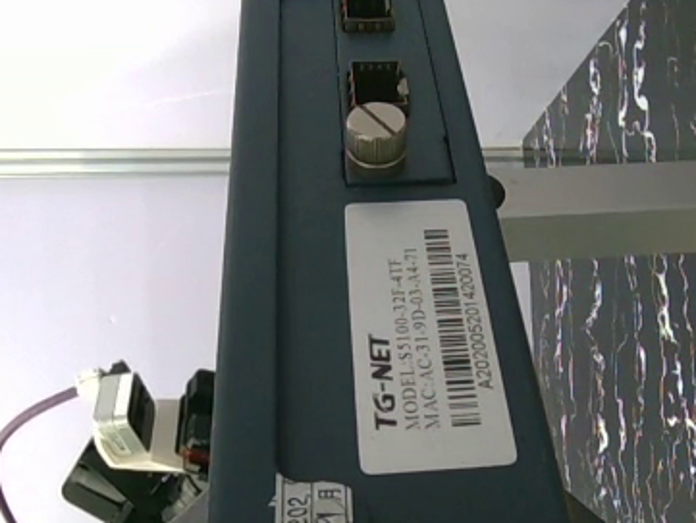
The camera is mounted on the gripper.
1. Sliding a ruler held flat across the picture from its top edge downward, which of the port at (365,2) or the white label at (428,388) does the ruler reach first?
the port
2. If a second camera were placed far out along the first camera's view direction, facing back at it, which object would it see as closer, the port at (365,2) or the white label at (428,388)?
the port
